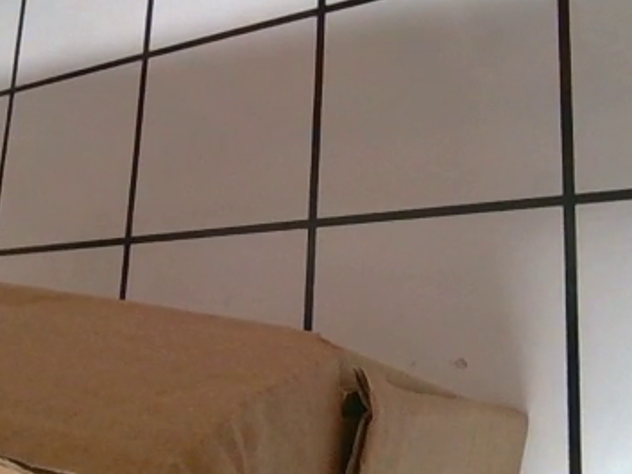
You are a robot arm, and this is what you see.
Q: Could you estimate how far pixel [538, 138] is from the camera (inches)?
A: Depth: 10.8 inches.
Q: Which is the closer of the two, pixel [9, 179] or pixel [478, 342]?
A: That's pixel [478, 342].
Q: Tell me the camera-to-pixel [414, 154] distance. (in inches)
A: About 11.5 inches.
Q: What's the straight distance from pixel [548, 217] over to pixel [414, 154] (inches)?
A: I'd say 2.3 inches.
